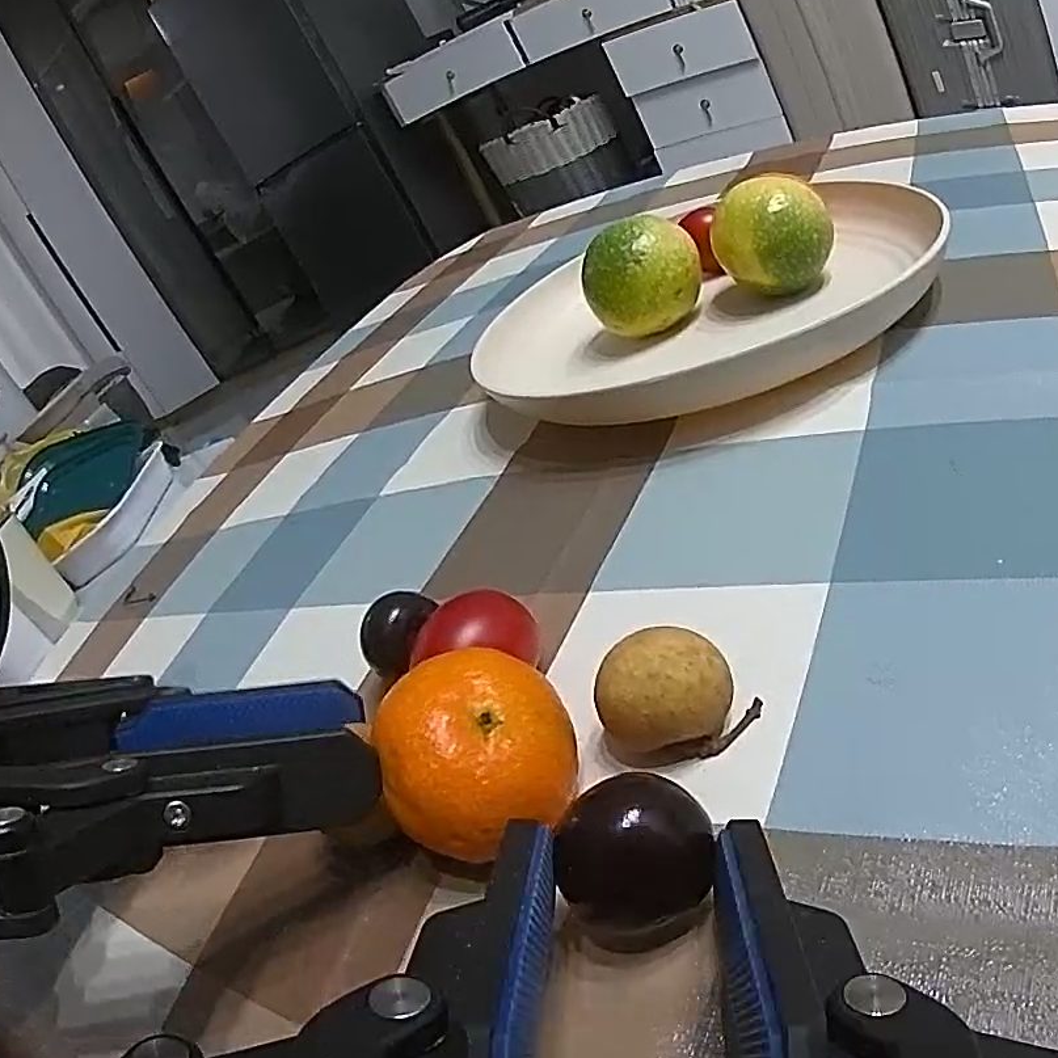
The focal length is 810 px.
farther of the red tomato @ column 472, row 620 and the plate @ column 544, row 359	The plate.
the yellow-green fruit @ column 661, row 685 measured width	2.6 cm.
straight-line distance the green fruit @ column 640, row 270 to the yellow-green fruit @ column 661, row 685	20.0 cm.
